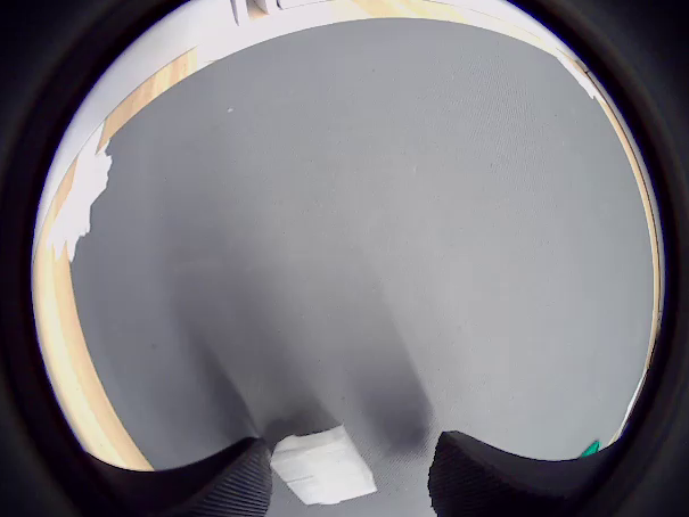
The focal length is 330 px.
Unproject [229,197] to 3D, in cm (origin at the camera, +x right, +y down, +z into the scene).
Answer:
(-3.3, -1.8, 8.6)

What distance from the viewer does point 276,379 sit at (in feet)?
0.27

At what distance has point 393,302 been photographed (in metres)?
0.09

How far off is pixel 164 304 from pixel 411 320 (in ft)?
0.24

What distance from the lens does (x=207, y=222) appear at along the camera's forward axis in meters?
0.09

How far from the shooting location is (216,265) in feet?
0.28

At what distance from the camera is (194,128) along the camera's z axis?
8.7 centimetres

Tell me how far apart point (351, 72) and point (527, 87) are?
3.40 inches

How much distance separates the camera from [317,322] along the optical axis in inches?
3.34

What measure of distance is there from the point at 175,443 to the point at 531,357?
0.436 ft

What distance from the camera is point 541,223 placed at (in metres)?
0.09

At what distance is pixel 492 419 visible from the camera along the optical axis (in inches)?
3.34

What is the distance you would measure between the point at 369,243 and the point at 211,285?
46 mm

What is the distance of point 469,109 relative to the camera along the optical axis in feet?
0.30

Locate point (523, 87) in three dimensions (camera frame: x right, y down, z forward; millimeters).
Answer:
(82, -82, 95)

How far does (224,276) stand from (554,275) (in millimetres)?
107

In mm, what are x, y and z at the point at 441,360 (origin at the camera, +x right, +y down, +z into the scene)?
(28, 29, 86)
